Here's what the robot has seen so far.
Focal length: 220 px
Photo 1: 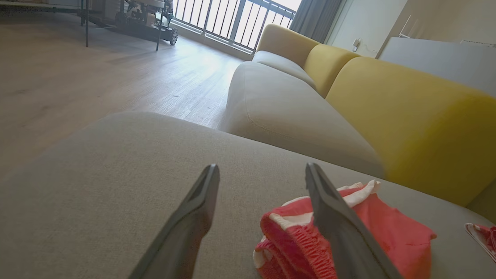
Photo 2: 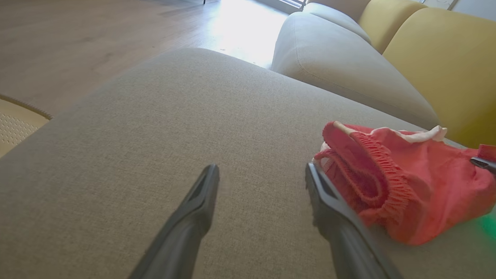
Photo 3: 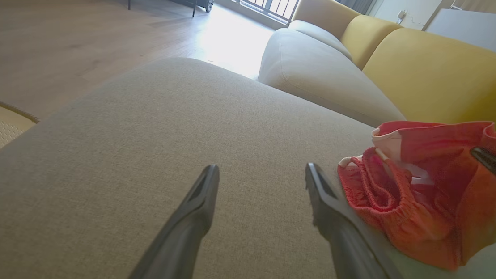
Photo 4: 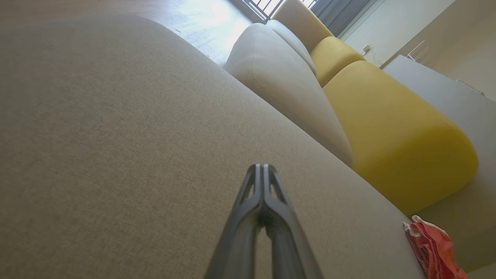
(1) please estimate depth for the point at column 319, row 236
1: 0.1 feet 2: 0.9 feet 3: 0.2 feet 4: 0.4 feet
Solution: 2: 0.9 feet
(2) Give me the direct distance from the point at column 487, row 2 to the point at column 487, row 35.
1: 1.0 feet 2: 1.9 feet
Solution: 1: 1.0 feet
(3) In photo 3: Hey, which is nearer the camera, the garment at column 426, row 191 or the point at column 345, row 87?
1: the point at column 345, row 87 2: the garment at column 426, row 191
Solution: 2: the garment at column 426, row 191
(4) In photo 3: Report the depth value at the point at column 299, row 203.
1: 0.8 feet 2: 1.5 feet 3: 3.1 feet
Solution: 1: 0.8 feet
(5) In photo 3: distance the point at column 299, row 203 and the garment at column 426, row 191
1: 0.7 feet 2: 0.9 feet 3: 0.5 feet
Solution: 3: 0.5 feet
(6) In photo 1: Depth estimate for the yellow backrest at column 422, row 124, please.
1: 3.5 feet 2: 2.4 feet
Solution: 2: 2.4 feet
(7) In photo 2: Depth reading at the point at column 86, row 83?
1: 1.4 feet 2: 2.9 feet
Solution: 2: 2.9 feet
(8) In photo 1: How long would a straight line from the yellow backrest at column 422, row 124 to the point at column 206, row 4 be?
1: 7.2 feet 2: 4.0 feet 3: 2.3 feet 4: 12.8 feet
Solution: 4: 12.8 feet
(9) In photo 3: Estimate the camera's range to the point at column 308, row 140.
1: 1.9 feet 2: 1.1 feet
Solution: 2: 1.1 feet
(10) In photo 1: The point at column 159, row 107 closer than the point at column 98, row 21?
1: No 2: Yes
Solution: 2: Yes
